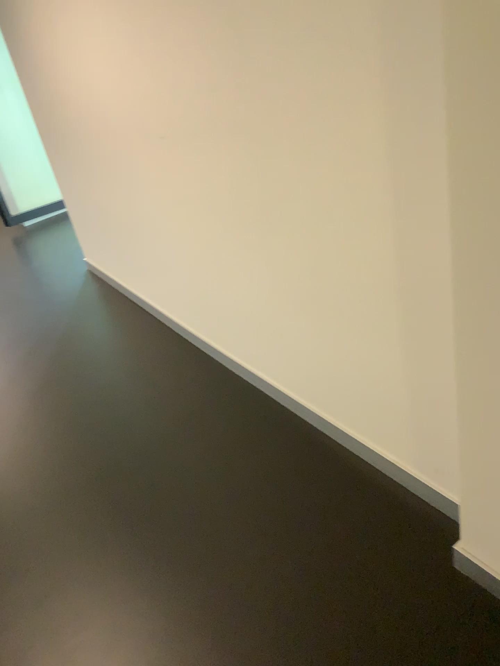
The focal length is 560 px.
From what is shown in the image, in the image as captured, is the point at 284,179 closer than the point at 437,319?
No

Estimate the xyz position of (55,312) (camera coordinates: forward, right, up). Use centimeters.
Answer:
(368, -130, 13)

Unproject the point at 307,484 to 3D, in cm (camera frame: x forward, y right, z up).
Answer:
(190, 19, -52)

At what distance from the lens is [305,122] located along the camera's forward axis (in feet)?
4.79

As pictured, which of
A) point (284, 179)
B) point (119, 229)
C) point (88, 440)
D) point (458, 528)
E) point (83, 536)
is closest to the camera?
point (458, 528)

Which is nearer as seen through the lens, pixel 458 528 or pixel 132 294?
pixel 458 528

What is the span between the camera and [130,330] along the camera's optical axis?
3.22 m

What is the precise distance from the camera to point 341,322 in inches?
67.6

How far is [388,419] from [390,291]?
0.46m

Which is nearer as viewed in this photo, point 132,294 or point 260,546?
point 260,546

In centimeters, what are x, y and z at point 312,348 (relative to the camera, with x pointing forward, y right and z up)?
(192, 21, -6)

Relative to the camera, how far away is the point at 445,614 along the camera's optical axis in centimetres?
141

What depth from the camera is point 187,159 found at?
2109 millimetres

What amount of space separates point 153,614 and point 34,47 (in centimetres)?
301

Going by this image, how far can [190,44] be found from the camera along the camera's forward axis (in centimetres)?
177

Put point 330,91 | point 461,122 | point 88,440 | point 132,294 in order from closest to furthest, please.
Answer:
point 461,122 → point 330,91 → point 88,440 → point 132,294

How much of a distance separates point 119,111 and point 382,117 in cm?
159

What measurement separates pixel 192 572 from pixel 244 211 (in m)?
1.18

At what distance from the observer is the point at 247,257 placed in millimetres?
2041

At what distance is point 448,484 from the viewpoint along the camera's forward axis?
158 cm

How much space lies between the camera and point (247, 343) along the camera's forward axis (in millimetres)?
2344

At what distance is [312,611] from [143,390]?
4.63 feet

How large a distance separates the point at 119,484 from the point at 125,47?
1684mm
